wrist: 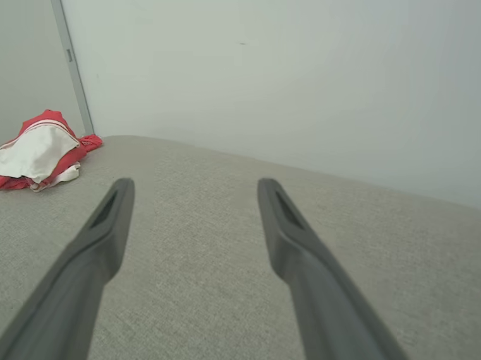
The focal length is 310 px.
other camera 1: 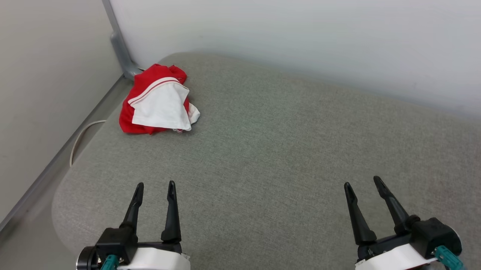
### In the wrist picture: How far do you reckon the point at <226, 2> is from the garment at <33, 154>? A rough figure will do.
The garment at <33, 154> lies at a distance from the point at <226, 2> of about 44 centimeters.

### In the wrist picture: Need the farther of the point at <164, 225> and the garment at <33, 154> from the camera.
From the camera's viewpoint, the farther of the point at <164, 225> and the garment at <33, 154> is the garment at <33, 154>.

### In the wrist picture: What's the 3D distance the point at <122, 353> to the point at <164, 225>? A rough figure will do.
The vector from the point at <122, 353> to the point at <164, 225> has a length of 14 centimeters.

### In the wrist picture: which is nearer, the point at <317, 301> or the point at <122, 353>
From the camera's viewpoint, the closer of the point at <317, 301> and the point at <122, 353> is the point at <317, 301>.

